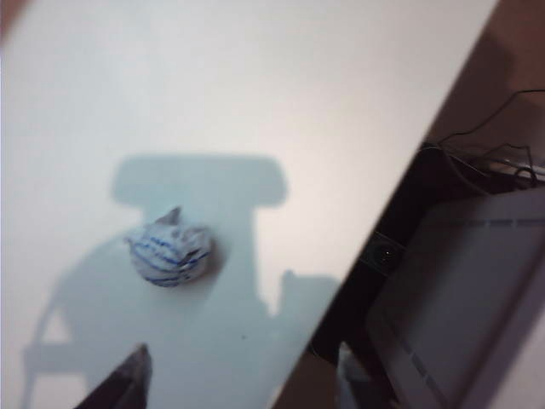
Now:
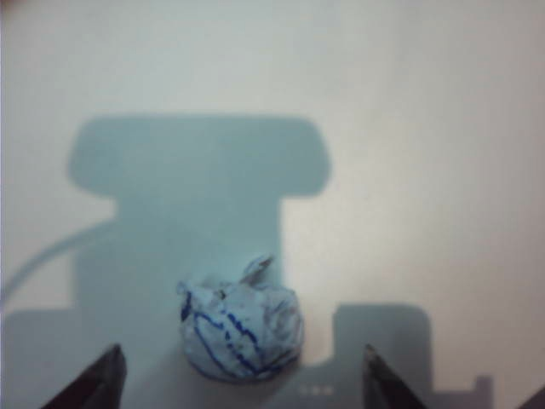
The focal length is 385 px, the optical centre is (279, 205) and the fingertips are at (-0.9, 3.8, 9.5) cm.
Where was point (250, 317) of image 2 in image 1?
[163, 235]
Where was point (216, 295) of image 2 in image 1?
[144, 232]
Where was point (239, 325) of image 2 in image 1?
[158, 241]
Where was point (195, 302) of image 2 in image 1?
[133, 241]
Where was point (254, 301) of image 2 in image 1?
[166, 228]
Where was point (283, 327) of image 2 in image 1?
[188, 238]
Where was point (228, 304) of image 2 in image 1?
[150, 233]
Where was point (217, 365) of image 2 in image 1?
[154, 268]
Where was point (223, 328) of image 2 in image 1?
[149, 246]
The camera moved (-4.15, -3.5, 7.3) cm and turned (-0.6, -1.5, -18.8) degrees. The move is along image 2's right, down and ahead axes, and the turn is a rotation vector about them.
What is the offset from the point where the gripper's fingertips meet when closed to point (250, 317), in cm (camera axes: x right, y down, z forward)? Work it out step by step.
In image 1: (163, 235)
Lens distortion: small
Without the rotation = (163, 235) rotated by (0.6, 1.5, 18.8) degrees = (171, 194)
Disparity in y = 194 - 317 = -123 px
Pixels from centre = 194 - 205 = -11 px
Depth = (focal length * move down - pixels from centre * move ahead) / disparity = (385 * (-3.5) - (-11) * 7.3) / (-123) = (-1347.5 - (-80.3)) / (-123) = -1267.2 / (-123) = 10.3 cm
Right of the camera = (x - centre x) * depth / focal length = (250 - 279) * 10.3 / 385 = -0.8 cm
Down from the camera = (y - centre y) * depth / focal length = (317 - 205) * 10.3 / 385 = 3.0 cm
From the fingertips = (right, down, depth) - fingertips = (-0.8, 3.0, 10.3) - (-0.9, 3.8, 9.5) = (0.1, -0.8, 0.8) cm
Between the fingers? maybe
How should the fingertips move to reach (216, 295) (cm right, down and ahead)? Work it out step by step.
In image 1: (144, 232)
Lens distortion: small
Without the rotation = (144, 232) rotated by (0.6, 1.5, 18.8) degrees = (154, 185)
Disparity in y = 185 - 295 = -110 px
Pixels from centre = 185 - 205 = -20 px
Depth = (focal length * move down - pixels from centre * move ahead) / disparity = (385 * (-3.5) - (-20) * 7.3) / (-110) = (-1347.5 - (-146)) / (-110) = -1201.5 / (-110) = 10.9 cm
Right of the camera = (x - centre x) * depth / focal length = (216 - 279) * 10.9 / 385 = -1.8 cm
Down from the camera = (y - centre y) * depth / focal length = (295 - 205) * 10.9 / 385 = 2.5 cm
From the fingertips = (right, down, depth) - fingertips = (-1.8, 2.5, 10.9) - (-0.9, 3.8, 9.5) = (-0.9, -1.3, 1.4) cm
Between the fingers? no
